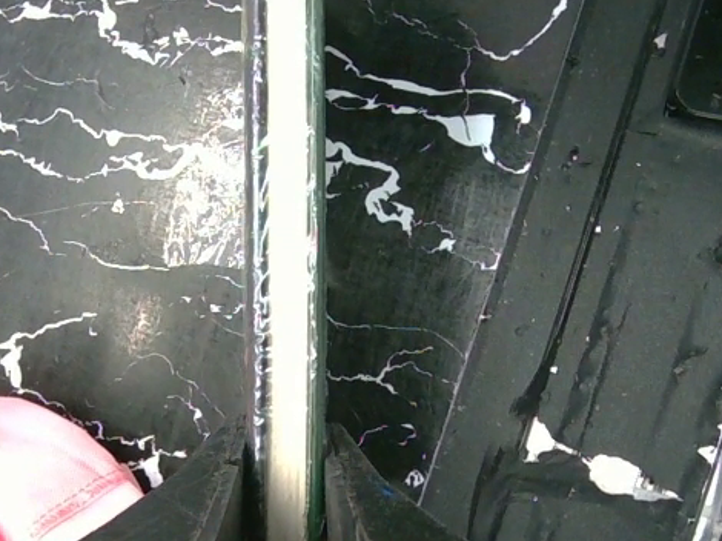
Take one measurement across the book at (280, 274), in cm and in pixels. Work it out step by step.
Actual span ≈ 1.4 cm
Opposite edges: (247, 275), (321, 274)
Apparent span = √((321 - 247)² + (275 - 274)²) = 74 px
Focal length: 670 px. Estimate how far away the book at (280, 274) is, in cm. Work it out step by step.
Distance = focal length × actual span / apparent span = 670 × 1.4 / 74 = 12.7 cm
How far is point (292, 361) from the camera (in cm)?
12.4
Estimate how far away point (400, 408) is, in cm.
25.5
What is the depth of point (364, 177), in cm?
26.5
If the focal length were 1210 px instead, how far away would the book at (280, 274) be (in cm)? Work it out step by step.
Distance = focal length × actual span / apparent span = 1210 × 1.4 / 74 = 22.9 cm
